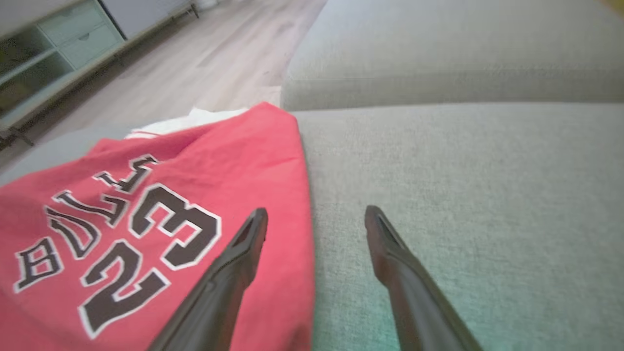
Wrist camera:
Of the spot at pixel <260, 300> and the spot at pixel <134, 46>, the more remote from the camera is the spot at pixel <134, 46>.
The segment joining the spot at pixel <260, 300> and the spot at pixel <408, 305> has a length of 70 millimetres.
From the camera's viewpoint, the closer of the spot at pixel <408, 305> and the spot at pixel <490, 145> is the spot at pixel <408, 305>.
